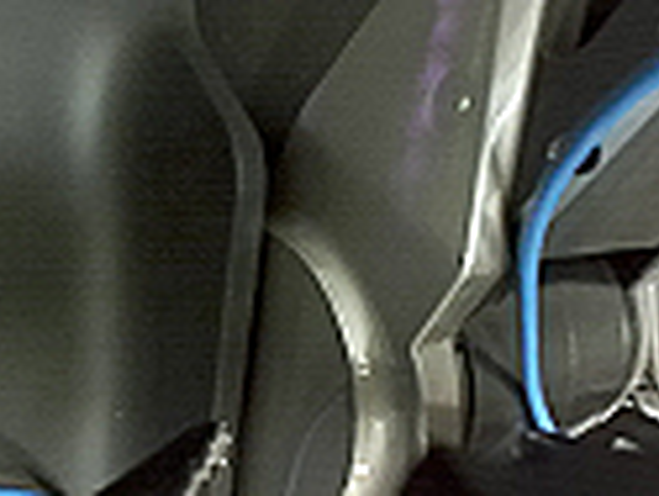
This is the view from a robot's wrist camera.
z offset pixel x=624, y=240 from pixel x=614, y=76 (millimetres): 49
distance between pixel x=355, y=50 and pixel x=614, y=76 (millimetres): 63
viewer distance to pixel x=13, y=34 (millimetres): 125
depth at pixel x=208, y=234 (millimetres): 137
